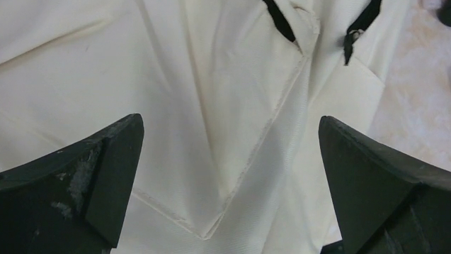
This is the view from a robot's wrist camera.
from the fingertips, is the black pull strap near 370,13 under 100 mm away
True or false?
False.
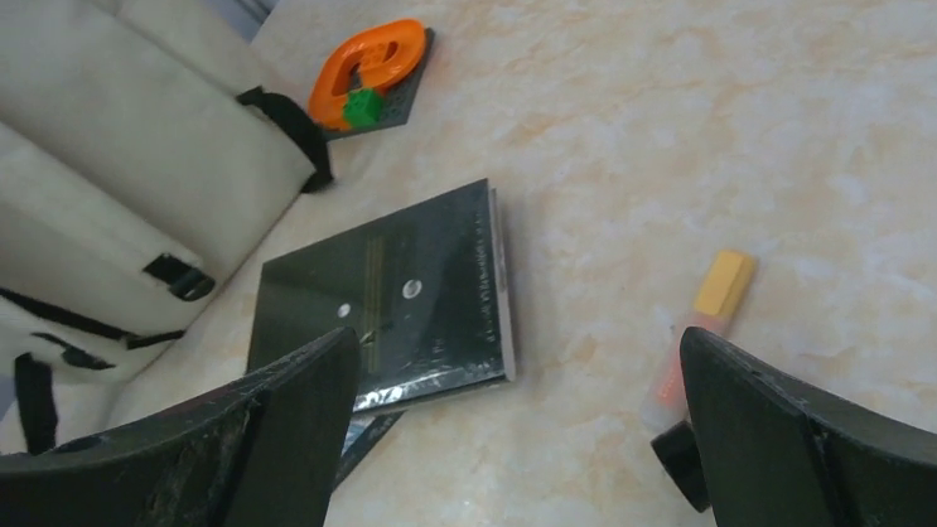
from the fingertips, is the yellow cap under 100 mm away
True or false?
False.
